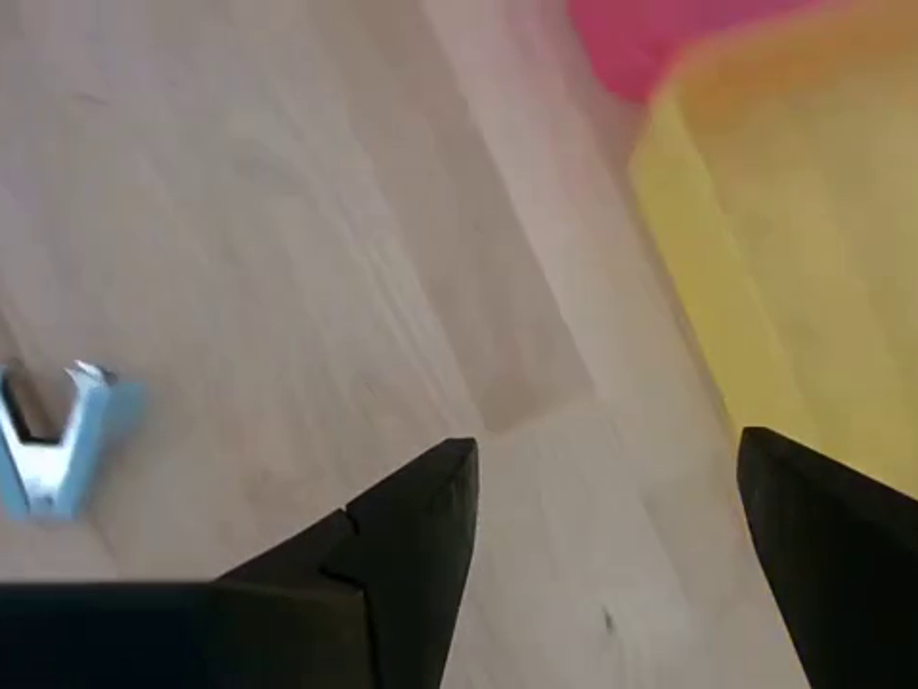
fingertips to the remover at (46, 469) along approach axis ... 7.9 centimeters
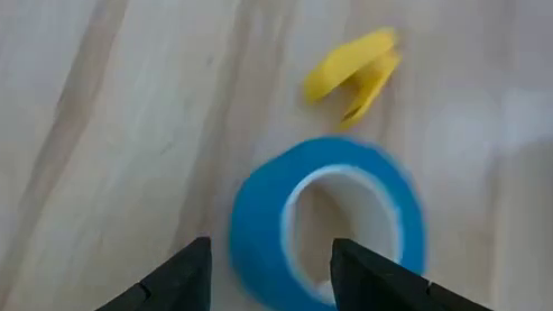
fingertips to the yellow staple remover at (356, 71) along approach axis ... 4.4 centimeters
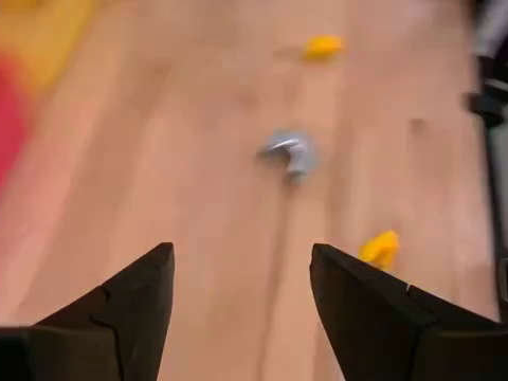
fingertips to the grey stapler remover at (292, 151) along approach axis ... 23.1 centimeters
